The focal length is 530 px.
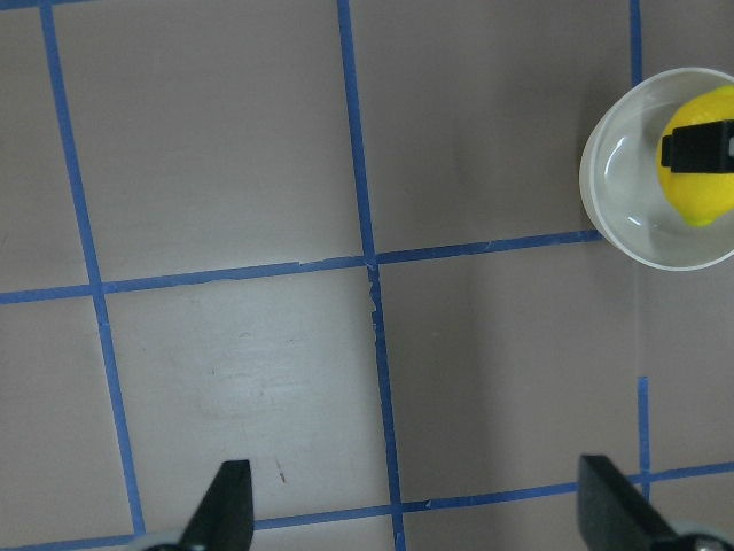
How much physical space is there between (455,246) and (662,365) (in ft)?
0.740

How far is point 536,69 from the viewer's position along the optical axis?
448mm

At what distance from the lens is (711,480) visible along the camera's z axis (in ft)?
1.683

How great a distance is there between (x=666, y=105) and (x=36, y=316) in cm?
56.1

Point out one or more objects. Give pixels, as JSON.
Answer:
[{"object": "bowl", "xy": [601, 195]}]

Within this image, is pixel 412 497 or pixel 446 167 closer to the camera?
pixel 446 167

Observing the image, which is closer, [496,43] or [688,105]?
[688,105]

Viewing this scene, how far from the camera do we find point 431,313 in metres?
0.477

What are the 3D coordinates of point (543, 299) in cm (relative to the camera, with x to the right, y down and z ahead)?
(15.6, 1.9, 47.9)

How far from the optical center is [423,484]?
502mm

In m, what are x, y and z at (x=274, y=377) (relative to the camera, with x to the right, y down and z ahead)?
(-0.086, 0.090, 0.480)

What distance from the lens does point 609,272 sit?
0.478 metres

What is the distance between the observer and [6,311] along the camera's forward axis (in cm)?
46.0

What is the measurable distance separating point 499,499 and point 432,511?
2.54 inches

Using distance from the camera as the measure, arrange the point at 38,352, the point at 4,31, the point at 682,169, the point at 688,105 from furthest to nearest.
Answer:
the point at 38,352, the point at 4,31, the point at 688,105, the point at 682,169

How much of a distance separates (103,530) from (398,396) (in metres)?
0.303

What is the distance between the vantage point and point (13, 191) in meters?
0.444

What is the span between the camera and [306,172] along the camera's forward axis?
45.4 cm
